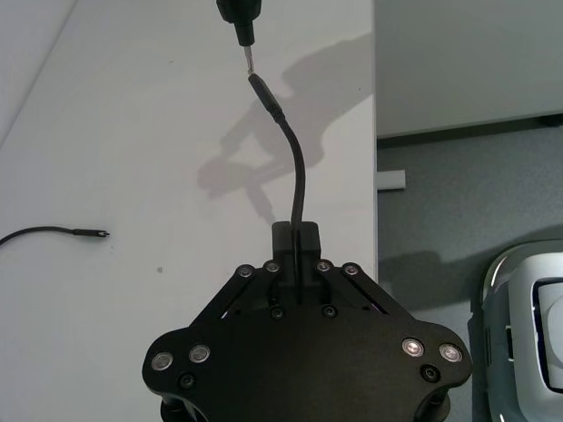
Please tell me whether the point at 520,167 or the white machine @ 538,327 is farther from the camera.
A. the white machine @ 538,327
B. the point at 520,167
B
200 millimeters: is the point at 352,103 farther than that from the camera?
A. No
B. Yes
B
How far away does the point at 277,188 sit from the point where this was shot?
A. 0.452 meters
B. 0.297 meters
B
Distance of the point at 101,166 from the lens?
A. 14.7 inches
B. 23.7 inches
A
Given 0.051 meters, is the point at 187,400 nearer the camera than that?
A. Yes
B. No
B
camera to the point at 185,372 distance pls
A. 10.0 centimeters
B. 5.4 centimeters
A
